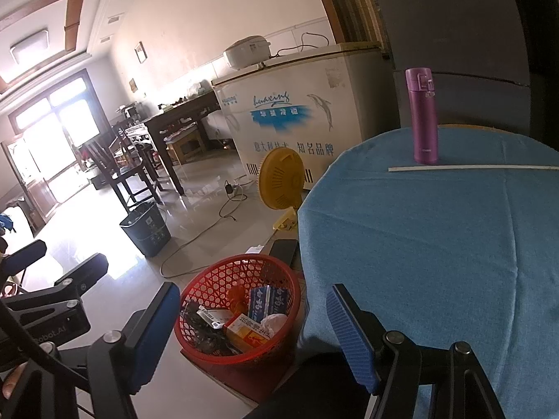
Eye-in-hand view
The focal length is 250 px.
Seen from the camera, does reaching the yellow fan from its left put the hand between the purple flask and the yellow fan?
no

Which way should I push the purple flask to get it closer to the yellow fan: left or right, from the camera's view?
left

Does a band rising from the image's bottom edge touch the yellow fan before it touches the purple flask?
yes

